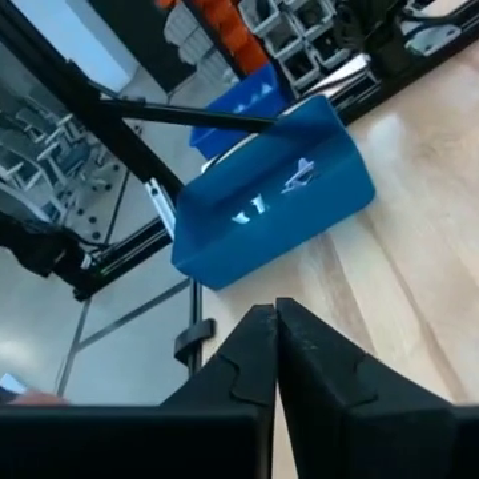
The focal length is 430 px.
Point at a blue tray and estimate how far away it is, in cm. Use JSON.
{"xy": [233, 241], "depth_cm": 49.7}
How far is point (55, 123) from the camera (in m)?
4.492
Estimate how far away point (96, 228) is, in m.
3.511
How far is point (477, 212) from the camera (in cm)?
38.3
